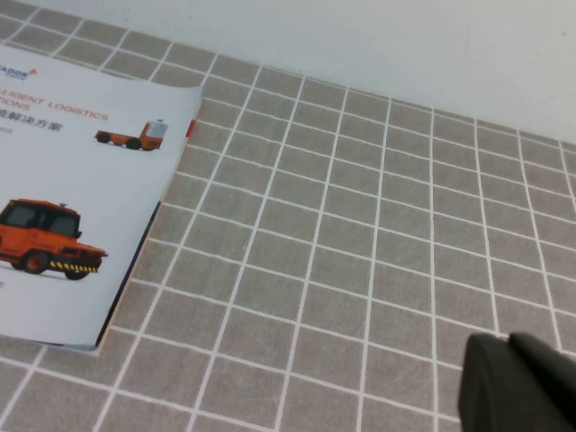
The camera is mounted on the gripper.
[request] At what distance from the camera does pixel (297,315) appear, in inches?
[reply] Approx. 14.8 inches.
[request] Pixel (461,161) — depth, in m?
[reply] Approx. 0.539 metres.
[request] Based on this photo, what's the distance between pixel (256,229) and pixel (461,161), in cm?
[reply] Approx. 23.7 centimetres.
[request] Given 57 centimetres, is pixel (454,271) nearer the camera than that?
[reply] Yes.
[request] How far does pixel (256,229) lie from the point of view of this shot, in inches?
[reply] Approx. 16.7 inches.
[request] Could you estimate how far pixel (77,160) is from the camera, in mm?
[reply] Approx. 436 millimetres.
